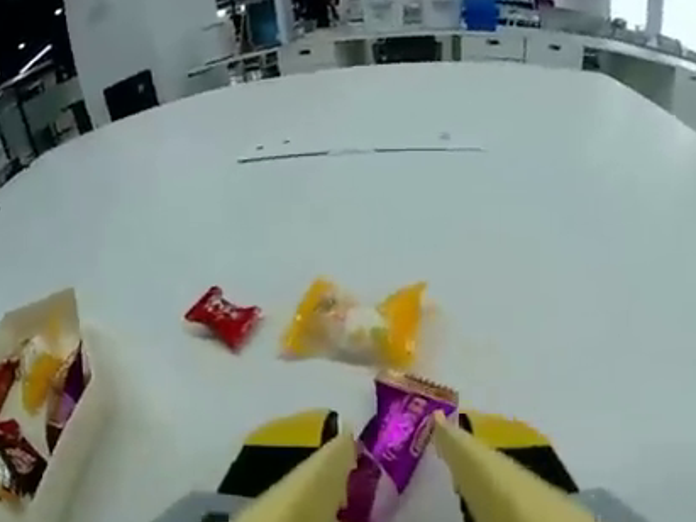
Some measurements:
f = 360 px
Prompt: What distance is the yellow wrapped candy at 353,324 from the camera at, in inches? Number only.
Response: 6.9

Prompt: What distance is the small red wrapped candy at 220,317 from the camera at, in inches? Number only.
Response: 7.8

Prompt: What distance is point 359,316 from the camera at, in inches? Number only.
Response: 7.0

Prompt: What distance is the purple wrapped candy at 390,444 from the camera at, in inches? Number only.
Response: 4.8

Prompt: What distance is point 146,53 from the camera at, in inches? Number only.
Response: 80.8

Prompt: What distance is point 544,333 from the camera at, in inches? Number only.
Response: 6.6

